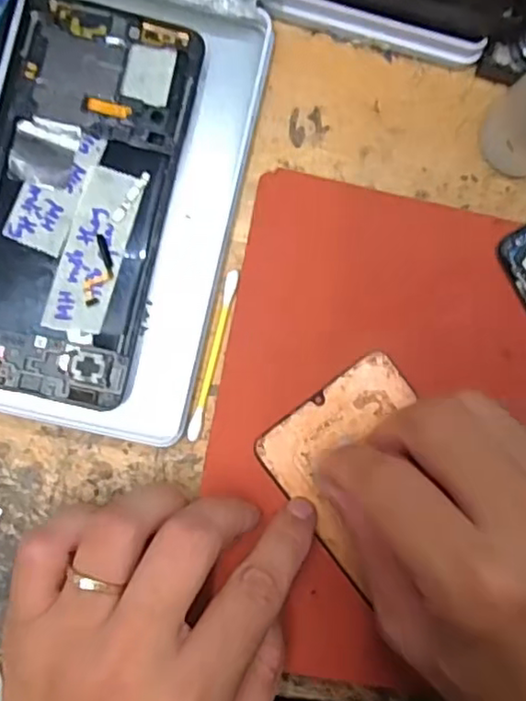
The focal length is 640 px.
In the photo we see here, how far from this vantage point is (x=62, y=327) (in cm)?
25.7

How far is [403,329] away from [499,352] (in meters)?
0.045

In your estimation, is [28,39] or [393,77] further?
[393,77]

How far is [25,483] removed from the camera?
257 mm

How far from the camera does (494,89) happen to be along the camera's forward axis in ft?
0.946

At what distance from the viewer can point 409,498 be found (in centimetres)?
21.0

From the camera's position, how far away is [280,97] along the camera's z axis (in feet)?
0.914

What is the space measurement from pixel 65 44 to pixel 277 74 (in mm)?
87

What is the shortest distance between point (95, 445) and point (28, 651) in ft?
0.263

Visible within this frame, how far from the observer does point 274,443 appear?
0.264m

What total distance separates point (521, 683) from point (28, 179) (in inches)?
9.96

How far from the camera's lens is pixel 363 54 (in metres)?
0.285

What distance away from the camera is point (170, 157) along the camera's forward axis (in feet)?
0.874

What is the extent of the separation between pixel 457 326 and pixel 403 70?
4.49 inches

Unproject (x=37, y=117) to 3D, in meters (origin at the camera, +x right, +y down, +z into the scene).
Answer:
(-0.091, -0.093, 0.260)

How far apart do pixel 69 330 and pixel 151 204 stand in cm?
6.2

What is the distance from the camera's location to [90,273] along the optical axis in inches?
10.29

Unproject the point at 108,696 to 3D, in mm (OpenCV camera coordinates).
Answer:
(-49, 110, 200)

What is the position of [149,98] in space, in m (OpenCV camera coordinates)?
(-0.047, -0.103, 0.267)
